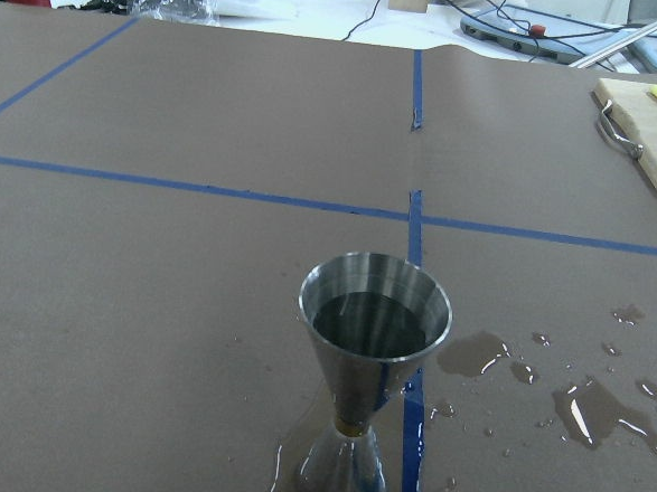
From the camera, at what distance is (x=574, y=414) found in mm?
275

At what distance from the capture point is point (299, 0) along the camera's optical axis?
1255mm

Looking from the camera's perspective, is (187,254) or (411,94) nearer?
(187,254)

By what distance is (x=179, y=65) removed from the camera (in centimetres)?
61.1

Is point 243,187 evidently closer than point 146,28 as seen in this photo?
Yes

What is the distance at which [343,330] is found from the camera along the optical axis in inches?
7.45

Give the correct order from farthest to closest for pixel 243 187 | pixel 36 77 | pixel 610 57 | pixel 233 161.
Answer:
pixel 610 57 → pixel 36 77 → pixel 233 161 → pixel 243 187

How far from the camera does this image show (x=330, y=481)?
8.98 inches

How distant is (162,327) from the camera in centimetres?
30.1

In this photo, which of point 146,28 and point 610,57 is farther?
point 610,57

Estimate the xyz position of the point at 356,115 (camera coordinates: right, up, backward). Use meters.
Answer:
(0.029, 0.135, -0.540)

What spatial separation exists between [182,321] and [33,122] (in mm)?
305

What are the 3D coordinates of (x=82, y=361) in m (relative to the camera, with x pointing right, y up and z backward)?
(-0.132, -0.062, -0.278)

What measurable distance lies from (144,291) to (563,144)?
0.419 m

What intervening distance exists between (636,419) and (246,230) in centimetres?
26.4

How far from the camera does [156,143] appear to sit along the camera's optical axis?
46.5cm

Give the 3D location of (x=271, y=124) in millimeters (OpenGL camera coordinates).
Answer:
(-56, 119, -510)

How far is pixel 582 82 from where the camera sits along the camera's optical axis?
0.659 meters

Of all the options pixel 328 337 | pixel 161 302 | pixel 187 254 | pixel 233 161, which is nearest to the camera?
pixel 328 337

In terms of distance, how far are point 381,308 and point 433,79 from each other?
510 millimetres

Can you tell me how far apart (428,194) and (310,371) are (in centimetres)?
20.8

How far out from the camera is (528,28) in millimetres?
1045

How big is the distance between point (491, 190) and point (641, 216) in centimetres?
12.1
